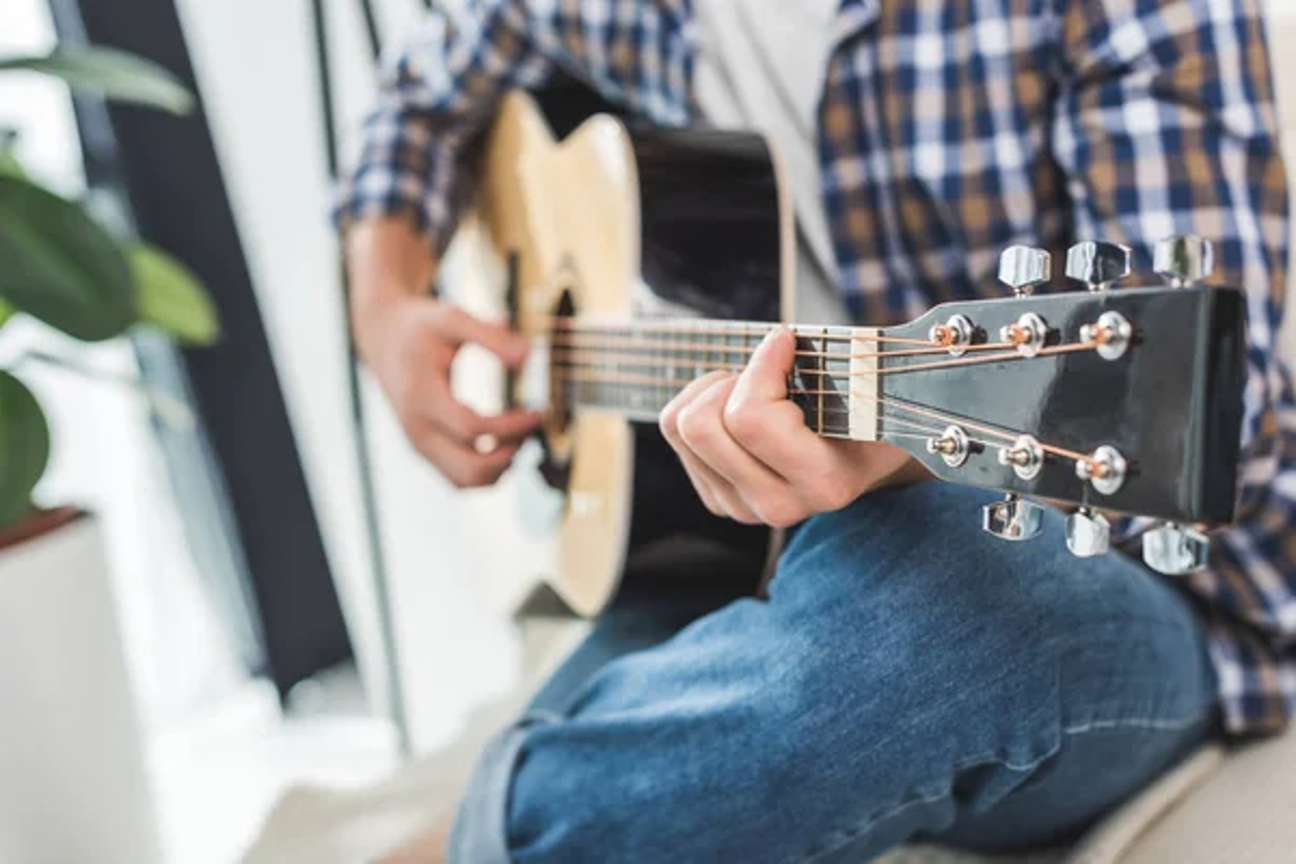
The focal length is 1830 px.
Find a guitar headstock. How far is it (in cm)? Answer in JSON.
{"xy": [1081, 398], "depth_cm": 65.9}
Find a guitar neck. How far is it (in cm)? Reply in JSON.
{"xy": [703, 348], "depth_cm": 85.3}
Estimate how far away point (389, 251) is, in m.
1.205
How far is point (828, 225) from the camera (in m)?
1.015
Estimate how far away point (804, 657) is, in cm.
80.2
